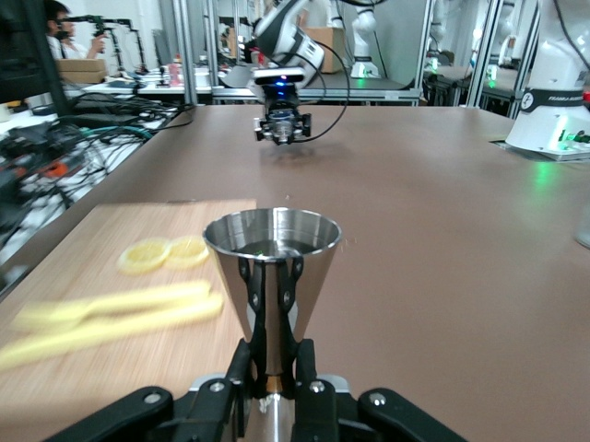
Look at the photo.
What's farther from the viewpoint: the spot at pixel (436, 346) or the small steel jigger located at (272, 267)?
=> The spot at pixel (436, 346), it's more distant.
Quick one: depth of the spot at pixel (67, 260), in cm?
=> 39.5 cm from the camera.
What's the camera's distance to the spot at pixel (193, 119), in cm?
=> Approximately 120.3 cm.
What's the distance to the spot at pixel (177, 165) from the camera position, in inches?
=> Roughly 29.8 in from the viewpoint.
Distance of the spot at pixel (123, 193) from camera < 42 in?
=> yes
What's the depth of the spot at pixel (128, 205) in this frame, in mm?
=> 532 mm or so.
